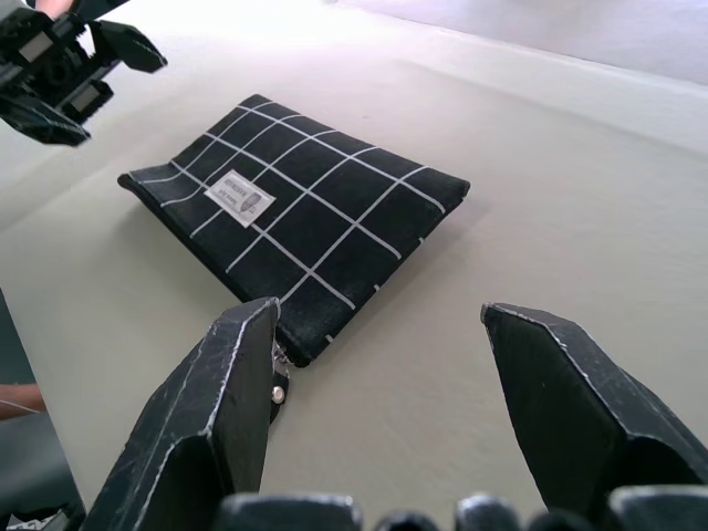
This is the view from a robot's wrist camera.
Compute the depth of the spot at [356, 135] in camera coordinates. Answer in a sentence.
The camera is separated from the spot at [356, 135] by 306 mm.

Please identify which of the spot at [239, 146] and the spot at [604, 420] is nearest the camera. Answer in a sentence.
Measured from the camera, the closer of the spot at [239, 146] and the spot at [604, 420] is the spot at [604, 420].

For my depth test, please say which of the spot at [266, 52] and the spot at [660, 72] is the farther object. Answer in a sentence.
When the spot at [266, 52] and the spot at [660, 72] are compared by camera distance, the farther is the spot at [266, 52].

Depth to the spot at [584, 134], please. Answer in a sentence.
In this image, the depth of the spot at [584, 134] is roughly 257 mm.

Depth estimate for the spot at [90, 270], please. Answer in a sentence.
The camera's distance to the spot at [90, 270] comes out to 293 mm.

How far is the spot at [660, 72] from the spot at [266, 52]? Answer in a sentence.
The straight-line distance between the spot at [660, 72] and the spot at [266, 52] is 326 mm.

